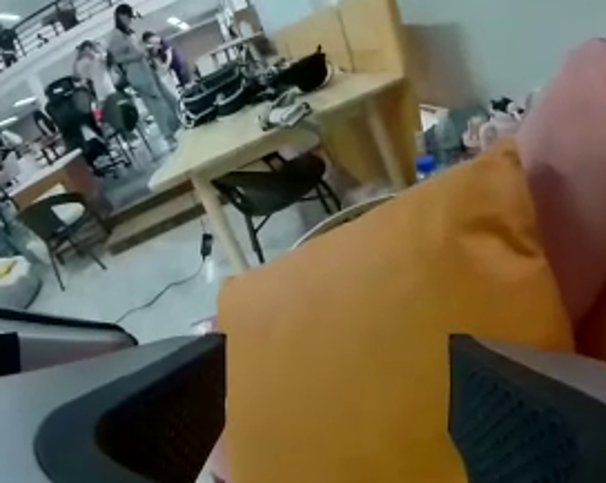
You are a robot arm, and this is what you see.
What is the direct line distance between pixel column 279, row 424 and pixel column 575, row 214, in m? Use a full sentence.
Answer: Between pixel column 279, row 424 and pixel column 575, row 214, the distance is 0.311 m.
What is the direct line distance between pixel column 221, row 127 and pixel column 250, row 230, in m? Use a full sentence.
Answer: Between pixel column 221, row 127 and pixel column 250, row 230, the distance is 0.421 m.
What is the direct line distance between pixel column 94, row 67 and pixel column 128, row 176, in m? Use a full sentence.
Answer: Between pixel column 94, row 67 and pixel column 128, row 176, the distance is 1.197 m.
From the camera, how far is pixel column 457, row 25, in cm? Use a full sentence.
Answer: Pixel column 457, row 25 is at a depth of 80.3 cm.
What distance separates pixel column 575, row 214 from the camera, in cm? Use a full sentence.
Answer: Looking through the camera, pixel column 575, row 214 is about 23.8 cm away.
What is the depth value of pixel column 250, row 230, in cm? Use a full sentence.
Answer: Pixel column 250, row 230 lies at roughly 131.8 cm from the camera.
